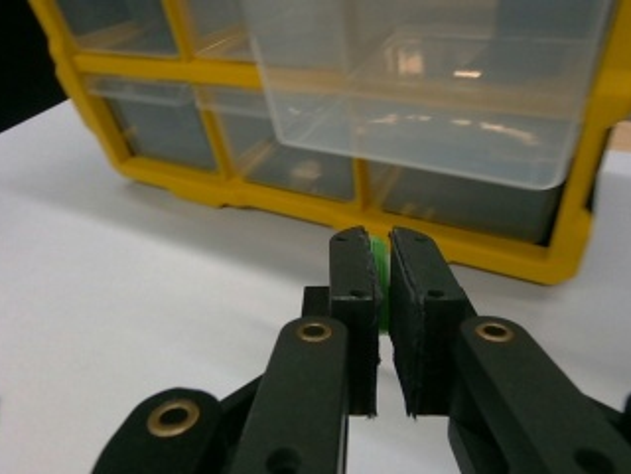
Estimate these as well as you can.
Which of these is closer to the viewer: point (551, 372) or point (233, 56)?
Answer: Point (551, 372) is closer to the camera.
Please report the distance between the lens and point (103, 188). [cm]
Answer: Point (103, 188) sits about 41.8 cm away.
How far from the camera would you say point (68, 129) is, in cm?
Answer: Approximately 53.8 cm.
distance point (103, 188) and point (233, 56)
[cm]
Answer: About 22.4 cm apart.
